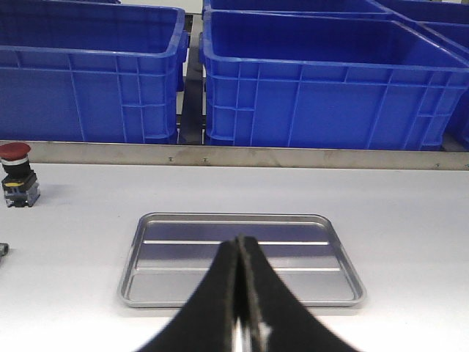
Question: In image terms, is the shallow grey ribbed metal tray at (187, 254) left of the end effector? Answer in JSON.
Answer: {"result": true}

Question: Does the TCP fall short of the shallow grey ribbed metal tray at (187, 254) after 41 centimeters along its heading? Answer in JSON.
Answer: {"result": false}

